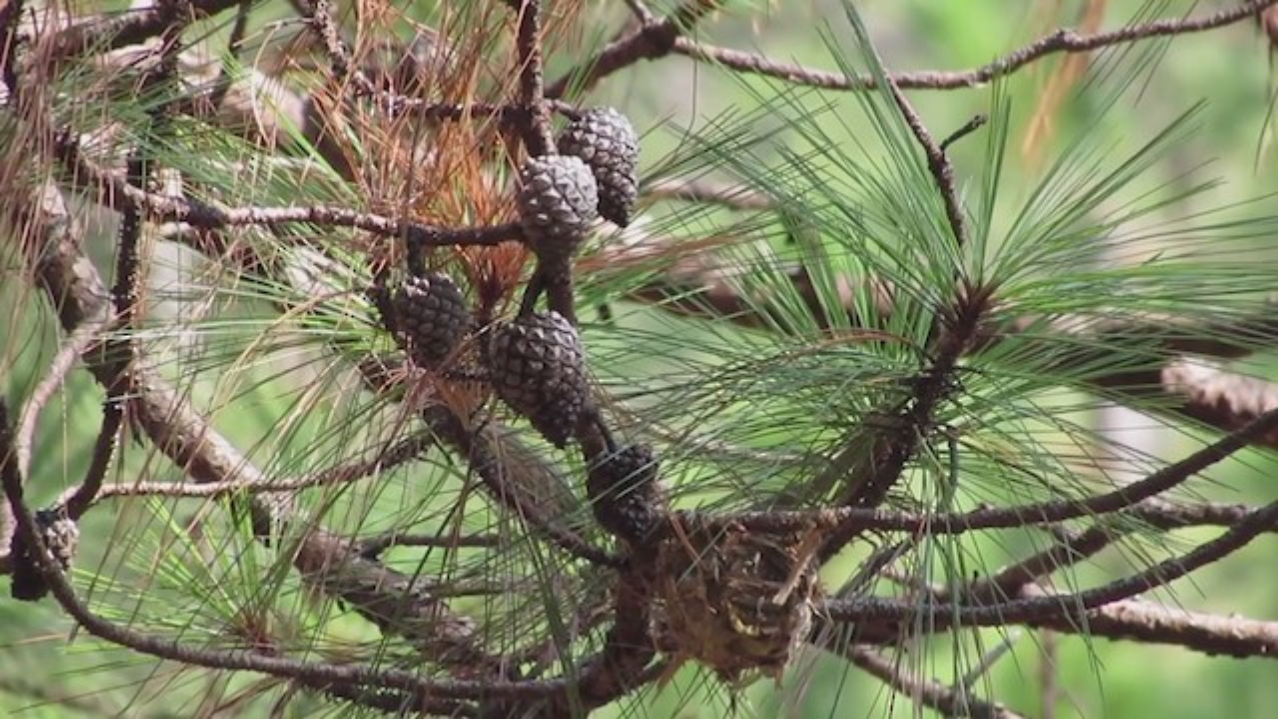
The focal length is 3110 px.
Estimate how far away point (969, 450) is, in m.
1.430
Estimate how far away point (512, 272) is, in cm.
139.5
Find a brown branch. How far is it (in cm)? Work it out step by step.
Location: (266, 216)
Edges: (62, 160), (518, 236)
Apparent size = √((518 - 62)² + (236 - 160)²) = 462 px
Real size ≈ 20.2 cm
Depth = focal length × real size / apparent size = 3110 × 20.2 / 462 = 136.0 cm
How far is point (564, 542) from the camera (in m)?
1.407
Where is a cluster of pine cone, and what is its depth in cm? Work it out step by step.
Location: (544, 336)
Edges: (568, 124), (612, 532)
Apparent size = √((612 - 568)² + (532 - 124)²) = 410 px
Real size ≈ 17.5 cm
Depth = focal length × real size / apparent size = 3110 × 17.5 / 410 = 132.7 cm
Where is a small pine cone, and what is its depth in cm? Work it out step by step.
Location: (540, 372)
Edges: (520, 316), (566, 442)
Apparent size = √((566 - 520)² + (442 - 316)²) = 134 px
Real size ≈ 5.7 cm
Depth = focal length × real size / apparent size = 3110 × 5.7 / 134 = 132.3 cm
